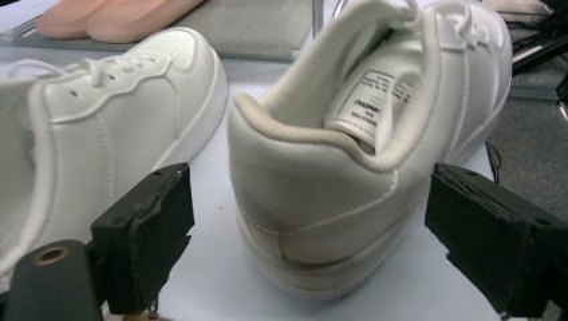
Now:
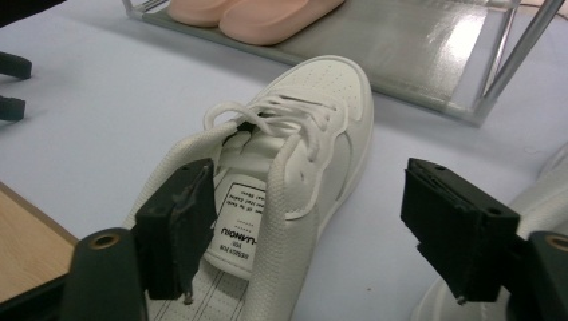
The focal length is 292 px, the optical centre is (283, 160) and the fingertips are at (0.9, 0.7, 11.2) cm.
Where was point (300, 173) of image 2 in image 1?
[71, 90]
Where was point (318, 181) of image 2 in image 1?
[101, 100]
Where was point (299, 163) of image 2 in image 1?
[75, 86]
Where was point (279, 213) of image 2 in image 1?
[42, 118]
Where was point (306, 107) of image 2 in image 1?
[115, 58]
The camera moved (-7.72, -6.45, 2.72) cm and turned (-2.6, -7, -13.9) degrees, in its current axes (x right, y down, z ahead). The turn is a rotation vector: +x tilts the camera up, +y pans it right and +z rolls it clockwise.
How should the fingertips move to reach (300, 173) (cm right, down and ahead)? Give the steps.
In image 1: (71, 90)
Lens distortion: small
Without the rotation = (71, 90) rotated by (2.6, 7, 13.9) degrees = (141, 39)
Parallax in x = 141 − 300 = -159 px
Pixels from centre = 141 − 283 = -142 px
Depth = (focal length × move right − pixels from centre × move ahead) / parallax = (292 × (-7.72) − (-142) × 2.72) / (-159) = (-2254.24 − (-386.24)) / (-159) = -1868 / (-159) = 11.7 cm
Right of the camera = (x − centre x) × depth / focal length = (300 − 283) × 11.7 / 292 = 0.7 cm
Down from the camera = (y − centre y) × depth / focal length = (173 − 160) × 11.7 / 292 = 0.5 cm
Offset = (right, down, depth) − fingertips = (0.7, 0.5, 11.7) − (0.9, 0.7, 11.2) = (-0.2, -0.2, 0.5) cm
Between the fingers? yes
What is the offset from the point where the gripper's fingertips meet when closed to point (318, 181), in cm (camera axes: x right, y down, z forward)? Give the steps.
In image 1: (101, 100)
Lens distortion: small
Without the rotation = (101, 100) rotated by (2.6, 7, 13.9) degrees = (165, 54)
Parallax in x = 165 − 318 = -153 px
Pixels from centre = 165 − 283 = -118 px
Depth = (focal length × move right − pixels from centre × move ahead) / parallax = (292 × (-7.72) − (-118) × 2.72) / (-153) = (-2254.24 − (-320.96)) / (-153) = -1933.28 / (-153) = 12.6 cm
Right of the camera = (x − centre x) × depth / focal length = (318 − 283) × 12.6 / 292 = 1.5 cm
Down from the camera = (y − centre y) × depth / focal length = (181 − 160) × 12.6 / 292 = 0.9 cm
Offset = (right, down, depth) − fingertips = (1.5, 0.9, 12.6) − (0.9, 0.7, 11.2) = (0.6, 0.2, 1.4) cm
Between the fingers? maybe
